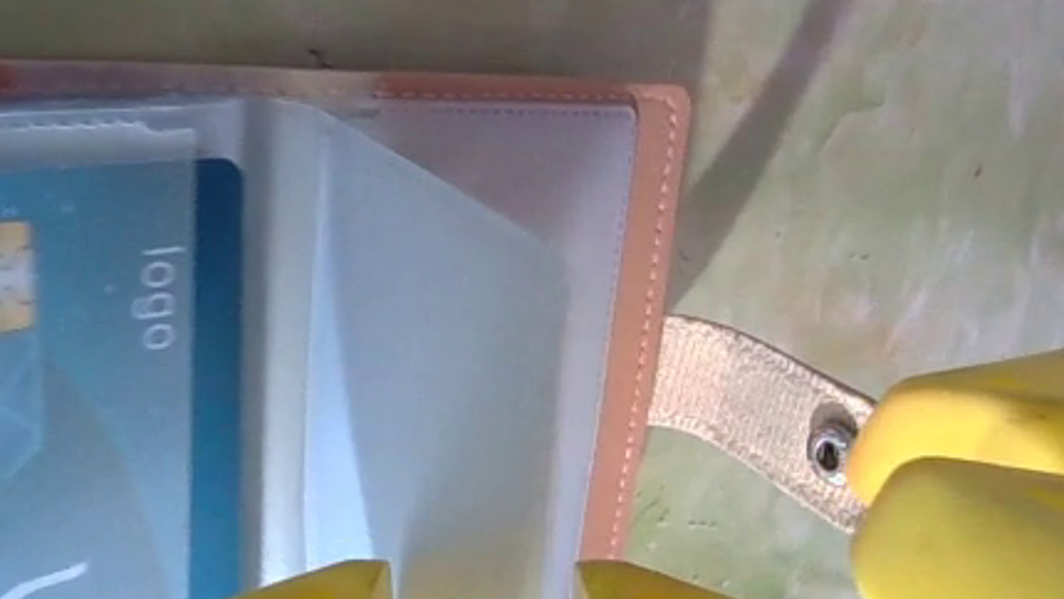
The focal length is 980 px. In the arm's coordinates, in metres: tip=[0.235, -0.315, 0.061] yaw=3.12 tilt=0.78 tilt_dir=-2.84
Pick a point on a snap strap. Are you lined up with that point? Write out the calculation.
Snap strap: pixel (743, 407)
Spot straight below the gripper: (416, 507)
Offset right in the image ≈ 0.081 m
Offset up in the image ≈ -0.019 m (as if seen from straight overhead; perspective puts the point's pixel above the landing spot)
Image right, in the arm's axes = (cos(yaw), sin(yaw)) = (cos(3.12), sin(3.12)) = (-1.000, 0.022)
Image up, in the arm's axes = (-sin(yaw), cos(yaw)) = (-0.022, -1.000)
Move = offset right × image right + offset up × image up = 0.081 × (-1.000, 0.022) + (-0.019) × (-0.022, -1.000) = (-0.081, 0.021) m
New position = tip + move = (0.235, -0.315) + (-0.081, 0.021) = (0.154, -0.294) m
Distance to move = √((-0.081)² + 0.021²) = 0.084 m
Lined up (within 0.02 m)? 0.084 ≥ 0.02, so no
